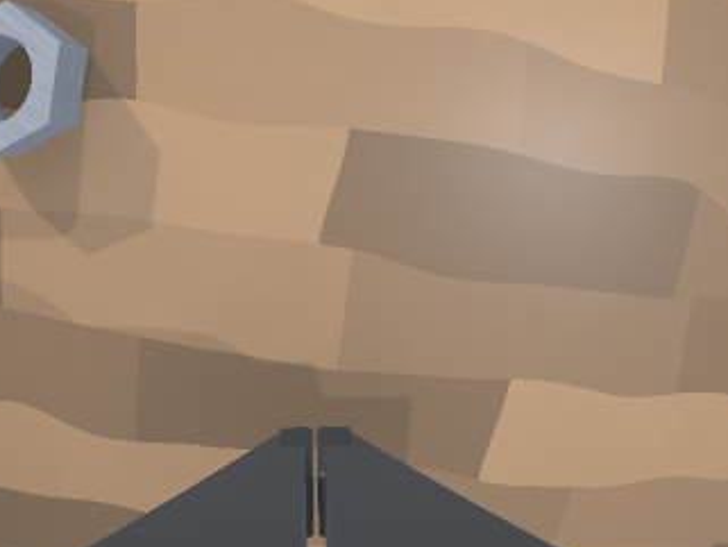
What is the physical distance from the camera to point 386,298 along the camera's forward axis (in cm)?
11.5

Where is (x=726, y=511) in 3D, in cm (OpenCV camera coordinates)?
(10.6, 6.7, 13.7)

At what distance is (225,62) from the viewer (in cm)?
10.2

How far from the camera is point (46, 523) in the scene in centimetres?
12.3

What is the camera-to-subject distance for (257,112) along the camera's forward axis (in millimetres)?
105

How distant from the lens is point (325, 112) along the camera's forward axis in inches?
4.17

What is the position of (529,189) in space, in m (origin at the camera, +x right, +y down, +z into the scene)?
(0.033, -0.017, 0.112)

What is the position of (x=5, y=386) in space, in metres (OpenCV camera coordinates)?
(-0.081, 0.026, 0.114)

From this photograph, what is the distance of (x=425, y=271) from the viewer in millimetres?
114

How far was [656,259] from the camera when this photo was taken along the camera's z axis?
0.385 feet

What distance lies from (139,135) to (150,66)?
0.044ft

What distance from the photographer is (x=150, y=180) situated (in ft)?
0.349

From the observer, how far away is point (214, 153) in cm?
10.6
